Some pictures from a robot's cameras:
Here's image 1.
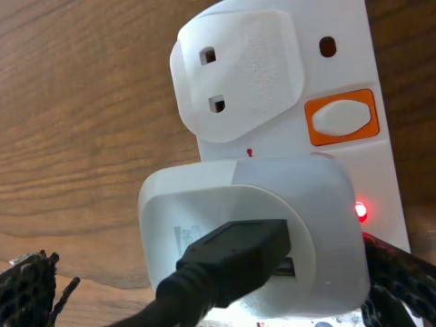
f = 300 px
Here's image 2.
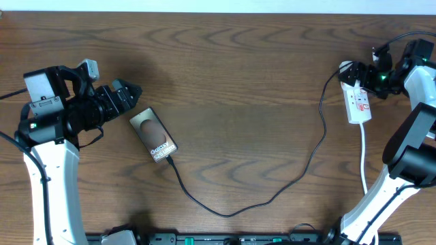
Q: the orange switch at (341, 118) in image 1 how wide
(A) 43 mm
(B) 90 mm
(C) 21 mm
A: C
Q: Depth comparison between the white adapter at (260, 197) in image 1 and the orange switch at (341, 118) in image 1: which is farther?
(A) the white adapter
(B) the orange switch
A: B
